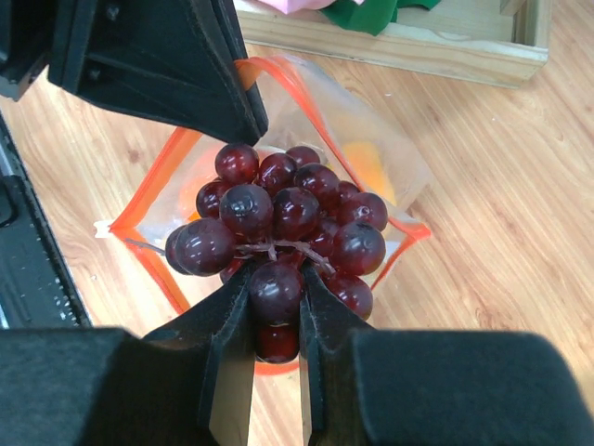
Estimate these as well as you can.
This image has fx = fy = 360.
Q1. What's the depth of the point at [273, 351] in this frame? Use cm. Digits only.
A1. 4.1

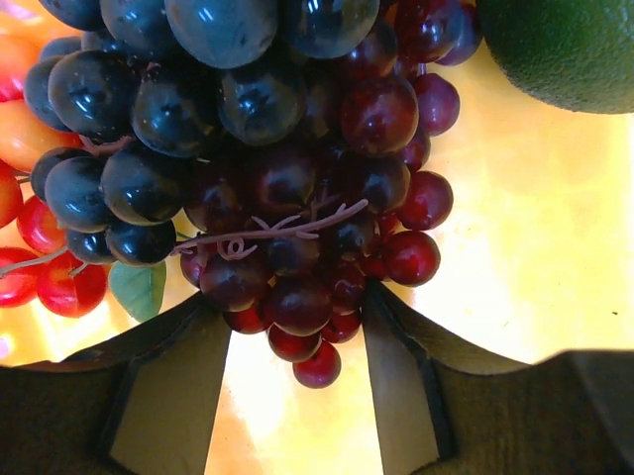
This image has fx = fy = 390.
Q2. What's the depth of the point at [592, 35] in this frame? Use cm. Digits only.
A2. 7.4

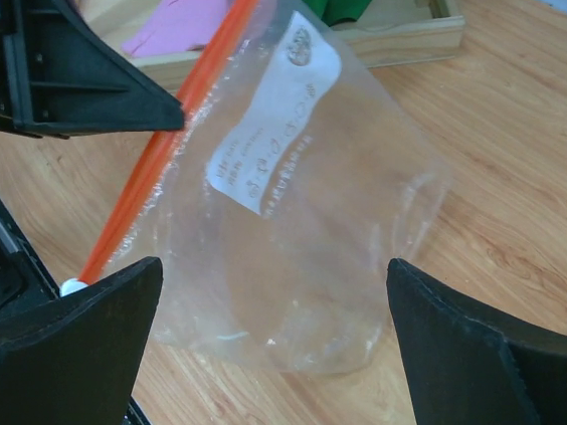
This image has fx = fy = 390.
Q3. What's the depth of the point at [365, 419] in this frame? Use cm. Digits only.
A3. 34.6

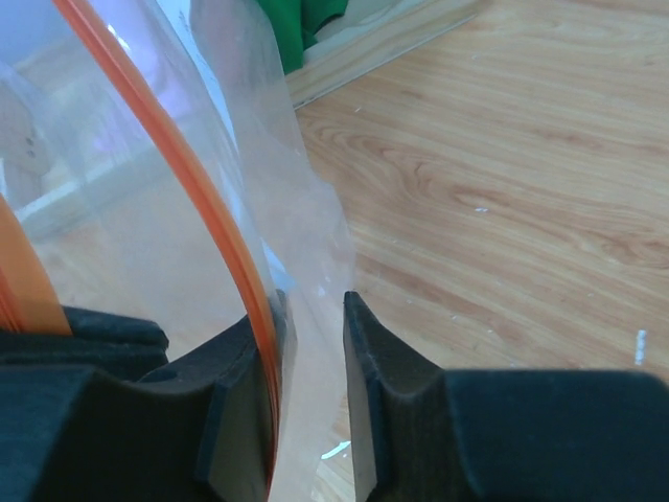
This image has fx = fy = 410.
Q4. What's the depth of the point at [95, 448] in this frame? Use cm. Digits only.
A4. 3.5

